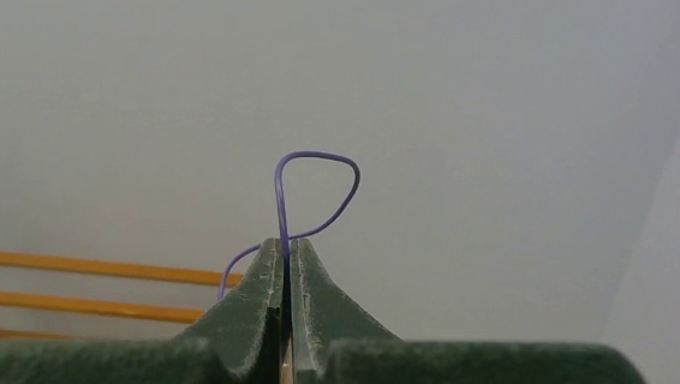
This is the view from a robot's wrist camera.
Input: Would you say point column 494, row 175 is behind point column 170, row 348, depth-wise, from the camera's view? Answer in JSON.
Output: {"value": true}
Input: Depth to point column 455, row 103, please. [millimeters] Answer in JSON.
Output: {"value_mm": 643}
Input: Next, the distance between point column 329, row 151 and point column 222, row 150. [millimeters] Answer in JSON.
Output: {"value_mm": 142}
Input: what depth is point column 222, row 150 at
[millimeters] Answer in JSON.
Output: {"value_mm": 682}
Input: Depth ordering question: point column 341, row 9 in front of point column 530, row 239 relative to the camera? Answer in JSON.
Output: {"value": true}
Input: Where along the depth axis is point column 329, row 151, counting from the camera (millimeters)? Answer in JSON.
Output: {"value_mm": 675}
